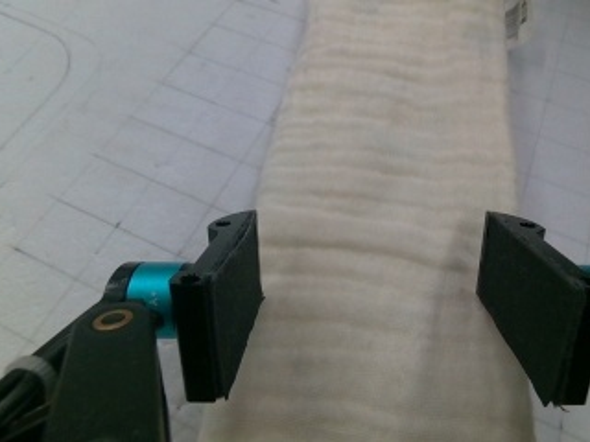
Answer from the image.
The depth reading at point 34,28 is 18.2 centimeters.
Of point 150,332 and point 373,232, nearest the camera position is point 150,332.
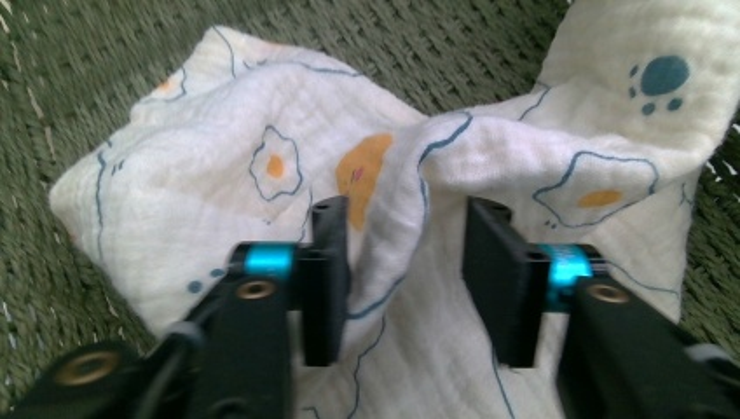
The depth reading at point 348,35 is 18.1 centimeters.
